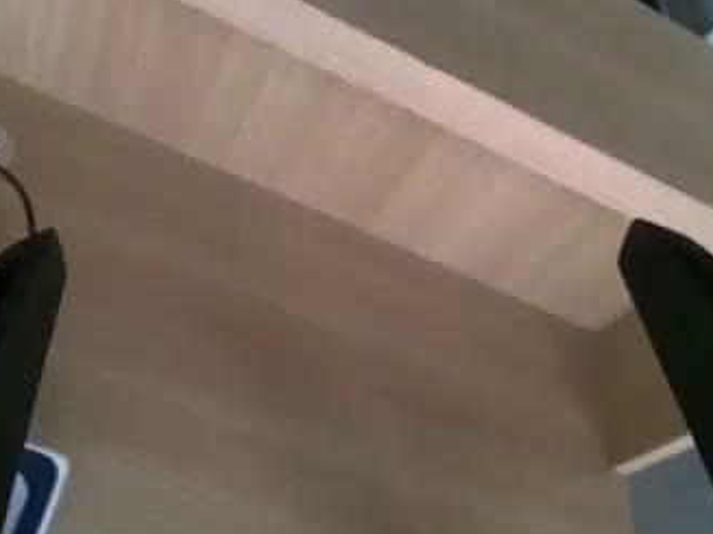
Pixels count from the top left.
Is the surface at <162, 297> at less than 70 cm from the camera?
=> yes
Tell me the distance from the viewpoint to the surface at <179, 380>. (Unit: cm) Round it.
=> 46 cm
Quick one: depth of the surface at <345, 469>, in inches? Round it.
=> 19 in
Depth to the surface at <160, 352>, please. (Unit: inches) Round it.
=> 18 in
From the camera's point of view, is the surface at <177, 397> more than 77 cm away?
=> no
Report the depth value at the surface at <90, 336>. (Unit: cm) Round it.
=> 44 cm
